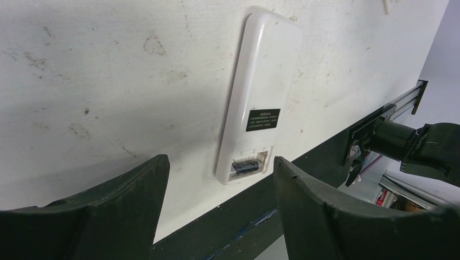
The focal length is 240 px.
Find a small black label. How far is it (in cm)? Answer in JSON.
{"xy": [262, 120], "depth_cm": 18.5}
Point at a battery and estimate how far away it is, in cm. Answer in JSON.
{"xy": [248, 166], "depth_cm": 20.3}
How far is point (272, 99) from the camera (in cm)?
18.3
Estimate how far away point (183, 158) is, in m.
0.170
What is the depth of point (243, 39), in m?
0.160
